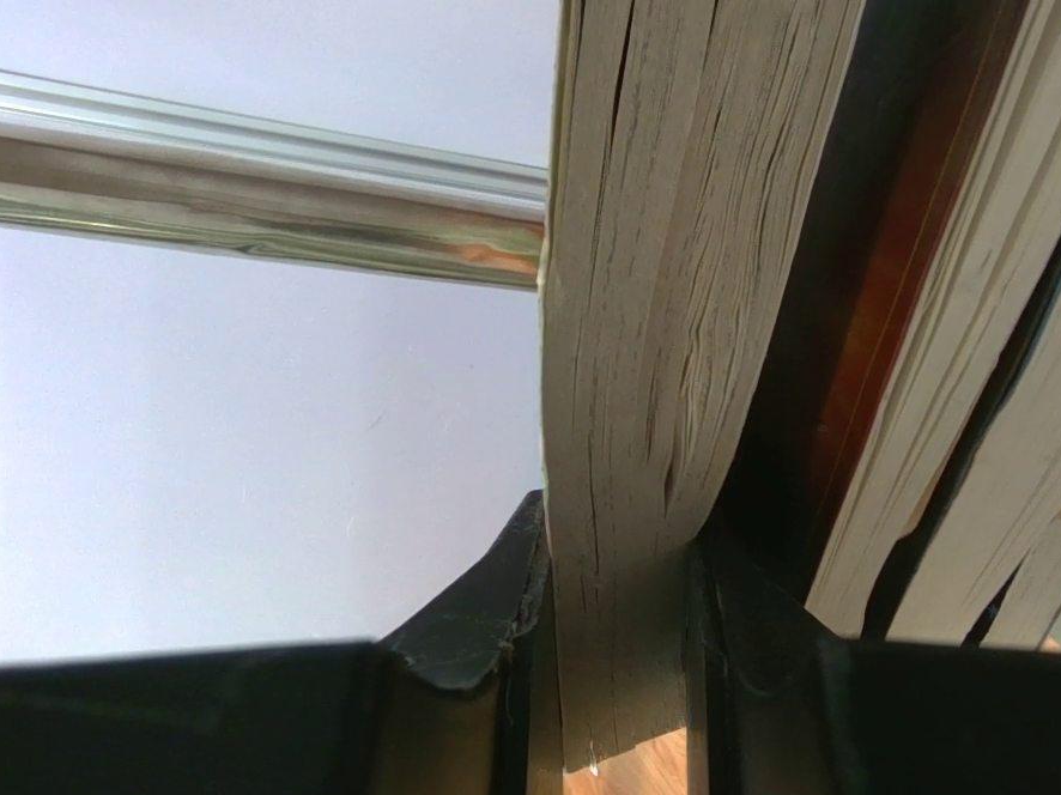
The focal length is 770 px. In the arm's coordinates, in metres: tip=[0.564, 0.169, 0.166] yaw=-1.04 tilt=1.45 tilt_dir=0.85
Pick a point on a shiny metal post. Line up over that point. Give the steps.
Shiny metal post: pixel (205, 189)
Spot straight below the gripper: (942, 542)
Gap right in the picture ≈ -0.066 m
Gap up in the picture ≈ 0.098 m
Picture right, in the arm's axes = (cos(yaw), sin(yaw)) = (cos(-1.04), sin(-1.04)) = (0.506, -0.862)
Picture up, in the arm's axes = (-sin(yaw), cos(yaw)) = (0.862, 0.506)
Move = gap right × picture right + gap up × picture up = -0.066 × (0.506, -0.862) + 0.098 × (0.862, 0.506) = (0.051, 0.106) m
Target = tip + move = (0.564, 0.169) + (0.051, 0.106) = (0.615, 0.275) m
Length of the move = √(0.051² + 0.106²) = 0.118 m
Lined up to begin with (within 0.02 m)? 0.118 ≥ 0.02, so no
